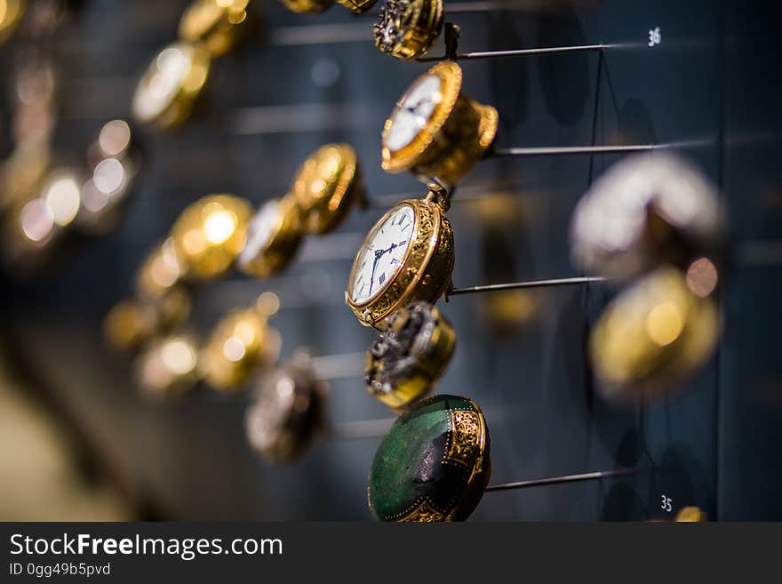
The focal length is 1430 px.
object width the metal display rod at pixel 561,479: 0.2 centimeters.
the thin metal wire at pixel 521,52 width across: 0.2 centimeters.
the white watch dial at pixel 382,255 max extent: 4.1 centimeters.
